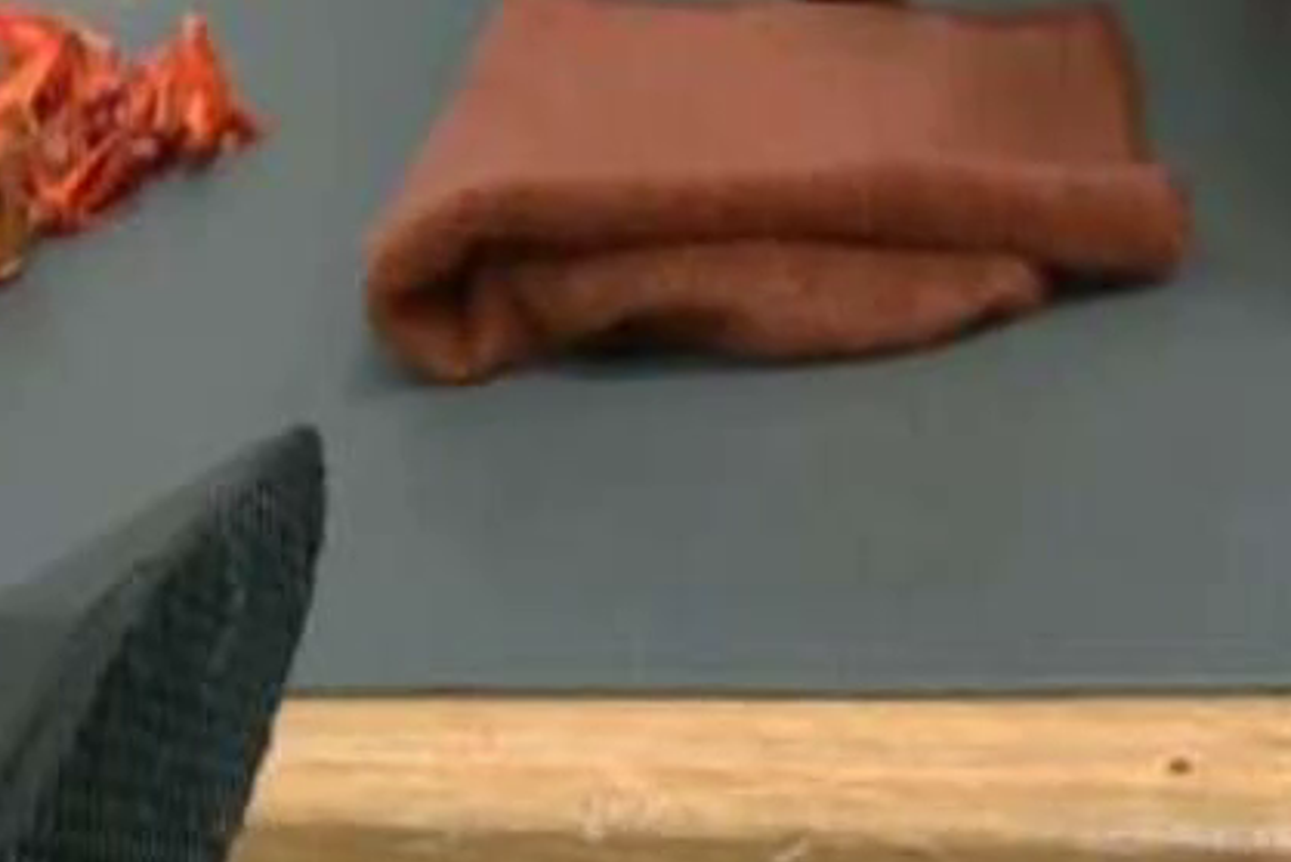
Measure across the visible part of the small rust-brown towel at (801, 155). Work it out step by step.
Actual span ≈ 15.7 cm
Edges: (406, 182), (1140, 132)
Span in pixels = √((1140 − 406)² + (182 − 132)²) = 736 px
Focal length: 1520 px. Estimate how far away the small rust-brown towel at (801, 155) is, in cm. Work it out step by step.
Distance = focal length × actual span ÷ span in pixels = 1520 × 15.7 ÷ 736 = 32.4 cm
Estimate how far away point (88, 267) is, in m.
0.368
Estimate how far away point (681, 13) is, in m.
0.413
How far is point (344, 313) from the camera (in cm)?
33.0
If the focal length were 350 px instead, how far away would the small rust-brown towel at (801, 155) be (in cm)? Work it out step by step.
Distance = focal length × actual span ÷ span in pixels = 350 × 15.7 ÷ 736 = 7.5 cm
